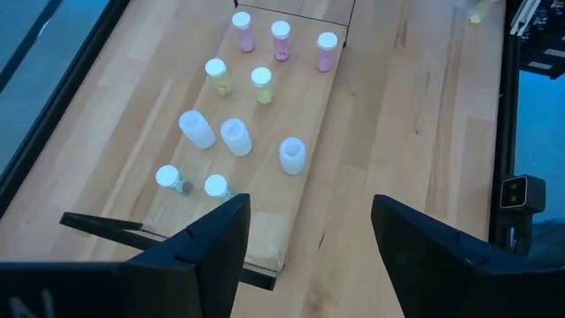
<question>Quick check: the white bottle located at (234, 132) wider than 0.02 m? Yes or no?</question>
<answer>Yes</answer>
